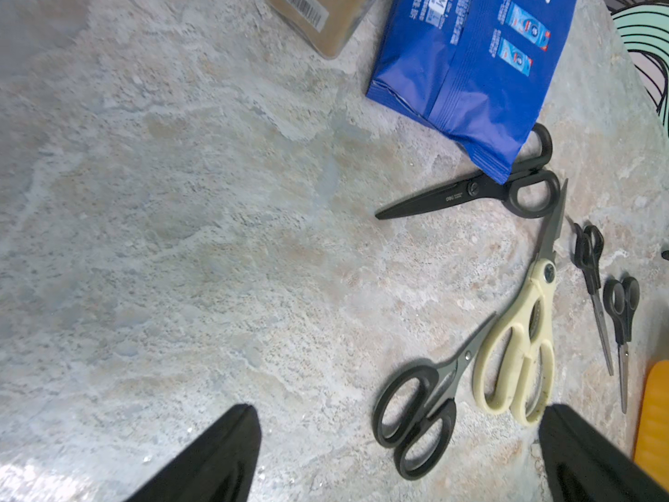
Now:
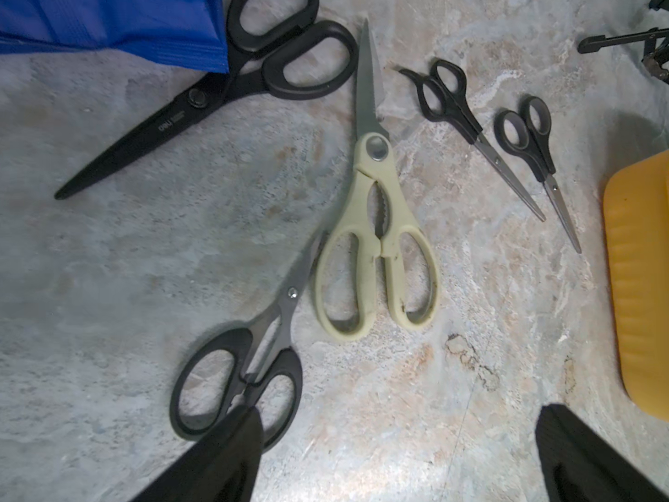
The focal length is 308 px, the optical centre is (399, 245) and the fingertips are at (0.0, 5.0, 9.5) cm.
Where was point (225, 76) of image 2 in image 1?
[489, 181]
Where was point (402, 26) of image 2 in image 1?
[578, 190]
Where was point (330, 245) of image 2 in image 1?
[502, 332]
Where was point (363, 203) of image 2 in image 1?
[530, 310]
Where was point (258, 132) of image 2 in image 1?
[486, 225]
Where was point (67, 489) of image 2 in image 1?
[294, 443]
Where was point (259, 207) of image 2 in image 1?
[469, 279]
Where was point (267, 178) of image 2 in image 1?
[479, 260]
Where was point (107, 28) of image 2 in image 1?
[457, 126]
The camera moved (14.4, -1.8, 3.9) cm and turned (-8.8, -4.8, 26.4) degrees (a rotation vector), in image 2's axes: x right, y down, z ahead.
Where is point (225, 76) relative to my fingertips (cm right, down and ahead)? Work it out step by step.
Same point in image 1: (489, 181)
Lens distortion: small
Without the rotation = (489, 181) rotated by (8.8, 4.8, -26.4) degrees = (470, 86)
Disparity in x = 470 - 225 = 245 px
Pixels from centre = 470 - 399 = 71 px
Depth = (focal length * move right - pixels from centre * move ahead) / disparity = (308 * 14.4 - 71 * 3.9) / 245 = (4435.2 - 276.9) / 245 = 4158.3 / 245 = 17.0 cm
Right of the camera ≈ -9.6 cm
Down from the camera ≈ -8.7 cm
From the fingertips = (right, down, depth) - fingertips = (-9.6, -8.7, 17.0) - (0.0, 5.0, 9.5) = (-9.6, -13.7, 7.5) cm
Is that point where the fingertips would close? no
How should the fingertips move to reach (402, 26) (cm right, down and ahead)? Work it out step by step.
Same point in image 1: (578, 190)
Lens distortion: small
Without the rotation = (578, 190) rotated by (8.8, 4.8, -26.4) degrees = (566, 46)
Disparity in x = 566 - 402 = 164 px
Pixels from centre = 566 - 399 = 167 px
Depth = (focal length * move right - pixels from centre * move ahead) / disparity = (308 * 14.4 - 167 * 3.9) / 164 = (4435.2 - 651.3) / 164 = 3783.9 / 164 = 23.1 cm
Right of the camera ≈ 0.3 cm
Down from the camera ≈ -15.4 cm
From the fingertips = (right, down, depth) - fingertips = (0.3, -15.4, 23.1) - (0.0, 5.0, 9.5) = (0.3, -20.4, 13.6) cm
Is that point where the fingertips would close? no
